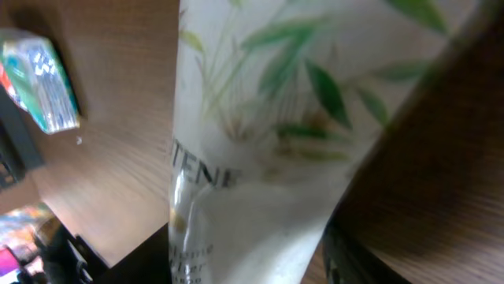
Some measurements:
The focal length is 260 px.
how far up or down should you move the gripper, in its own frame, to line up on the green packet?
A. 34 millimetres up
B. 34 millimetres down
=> A
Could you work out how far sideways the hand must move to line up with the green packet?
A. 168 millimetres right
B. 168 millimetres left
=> B
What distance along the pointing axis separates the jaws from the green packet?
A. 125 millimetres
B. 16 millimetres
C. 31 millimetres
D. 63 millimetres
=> A
